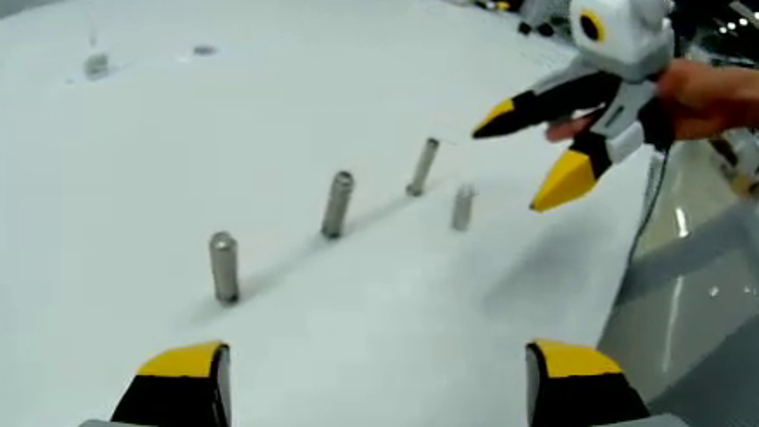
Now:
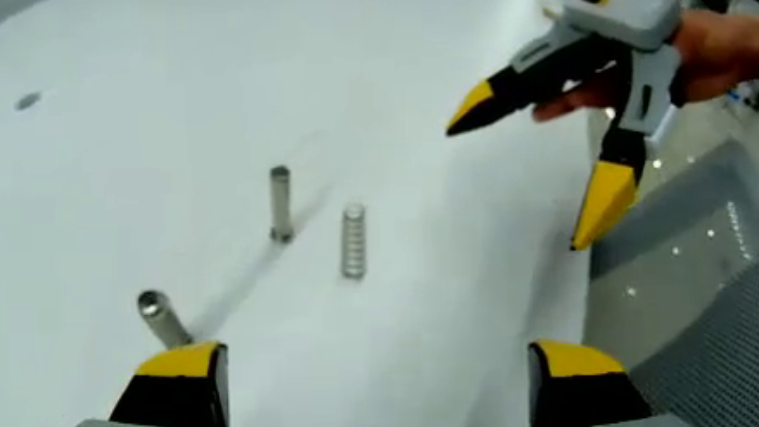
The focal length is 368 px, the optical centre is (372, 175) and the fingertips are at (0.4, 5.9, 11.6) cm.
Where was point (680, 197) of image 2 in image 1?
[694, 244]
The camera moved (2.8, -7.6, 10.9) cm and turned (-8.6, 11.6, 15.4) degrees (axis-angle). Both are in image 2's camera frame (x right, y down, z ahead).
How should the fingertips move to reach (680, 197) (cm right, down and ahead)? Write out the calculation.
In image 1: (694, 244)
Lens distortion: too large to triangulate
Estimated depth ~ 21.9 cm
Right of the camera ~ 24.8 cm
Down from the camera ~ 1.8 cm
Offset = (right, down, depth) - fingertips = (24.8, 1.8, 21.9) - (0.4, 5.9, 11.6) = (24.4, -4.1, 10.3) cm
Would closing now pinch that exact spot? no
